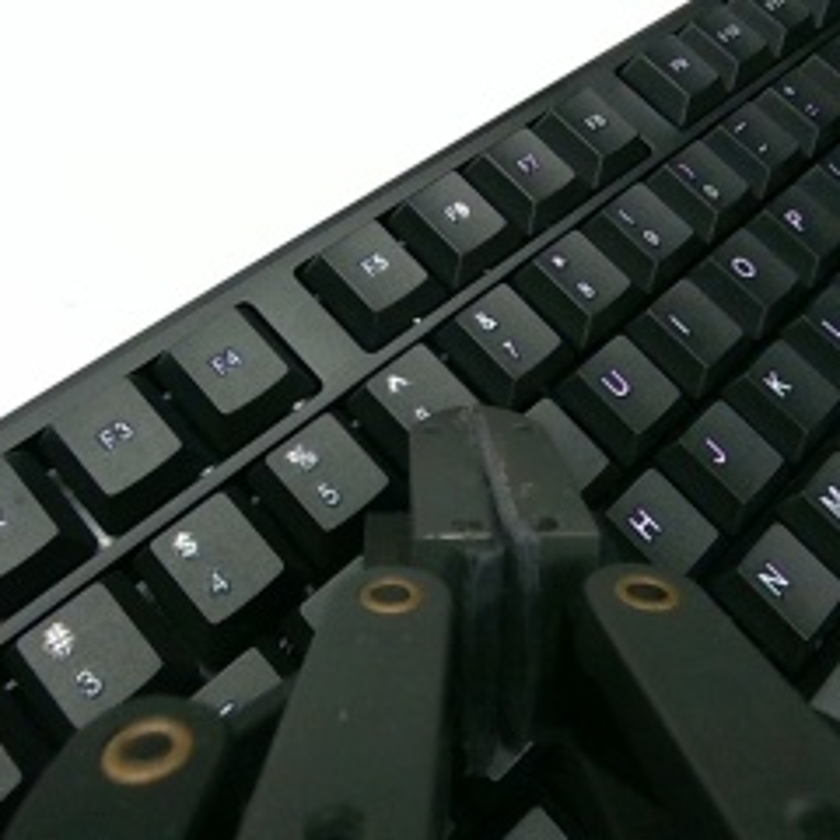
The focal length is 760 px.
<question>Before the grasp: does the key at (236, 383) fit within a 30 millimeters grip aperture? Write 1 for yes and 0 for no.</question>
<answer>1</answer>
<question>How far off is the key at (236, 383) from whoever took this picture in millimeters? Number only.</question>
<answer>110</answer>
